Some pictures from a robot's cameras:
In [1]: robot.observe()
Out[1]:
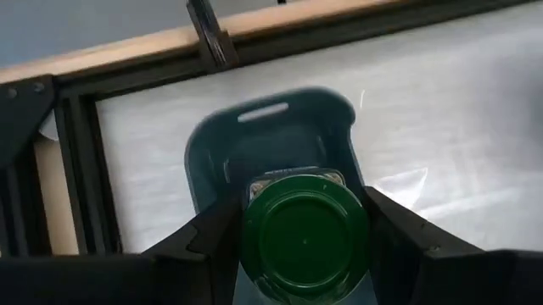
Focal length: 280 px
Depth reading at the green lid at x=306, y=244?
0.079 m
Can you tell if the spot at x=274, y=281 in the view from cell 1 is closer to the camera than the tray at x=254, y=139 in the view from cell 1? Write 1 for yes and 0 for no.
1
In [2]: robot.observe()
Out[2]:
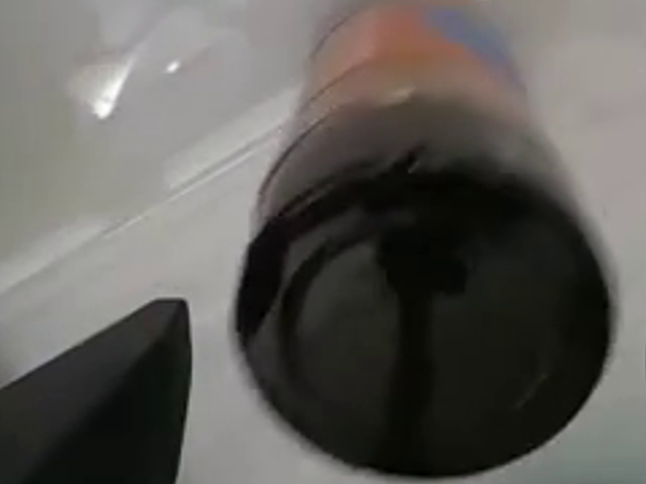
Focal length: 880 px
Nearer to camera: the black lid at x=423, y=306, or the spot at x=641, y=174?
The black lid at x=423, y=306
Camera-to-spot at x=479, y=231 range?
0.097 m
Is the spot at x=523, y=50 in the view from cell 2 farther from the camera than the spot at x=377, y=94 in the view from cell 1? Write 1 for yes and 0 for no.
0
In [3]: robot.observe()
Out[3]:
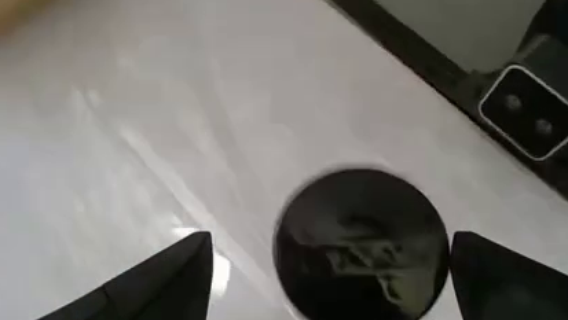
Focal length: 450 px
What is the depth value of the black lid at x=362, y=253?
0.104 m
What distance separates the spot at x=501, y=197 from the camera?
0.228 m
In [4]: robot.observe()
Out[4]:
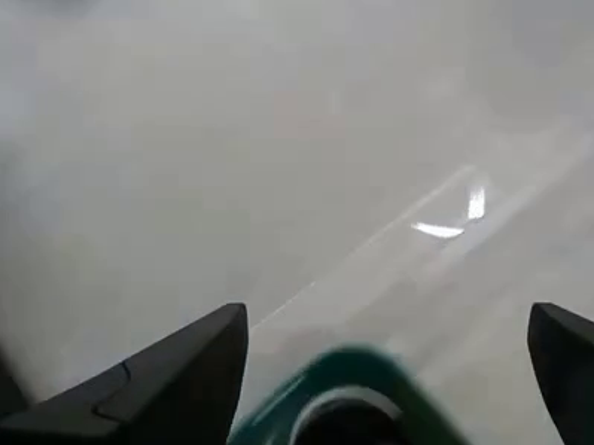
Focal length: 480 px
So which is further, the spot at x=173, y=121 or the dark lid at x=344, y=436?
The spot at x=173, y=121
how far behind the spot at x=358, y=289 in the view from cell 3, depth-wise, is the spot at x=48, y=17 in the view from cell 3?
0.193 m
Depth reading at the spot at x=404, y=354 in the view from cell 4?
0.272 m
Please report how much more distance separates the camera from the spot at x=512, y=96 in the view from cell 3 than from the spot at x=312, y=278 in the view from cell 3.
0.109 m
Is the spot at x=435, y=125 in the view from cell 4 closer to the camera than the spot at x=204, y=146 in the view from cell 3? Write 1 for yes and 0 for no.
0
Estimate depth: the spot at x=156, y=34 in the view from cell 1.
0.214 m
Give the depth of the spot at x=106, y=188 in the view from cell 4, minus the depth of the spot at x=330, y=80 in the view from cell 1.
0.080 m
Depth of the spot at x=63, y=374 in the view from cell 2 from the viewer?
0.083 m
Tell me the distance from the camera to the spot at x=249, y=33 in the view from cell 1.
0.212 m
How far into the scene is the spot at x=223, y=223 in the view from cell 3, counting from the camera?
0.231 m
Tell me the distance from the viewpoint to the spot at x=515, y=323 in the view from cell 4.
0.273 m
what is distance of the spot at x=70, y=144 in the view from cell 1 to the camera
0.203 m
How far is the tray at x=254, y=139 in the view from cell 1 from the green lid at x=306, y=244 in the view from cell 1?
0.132 m
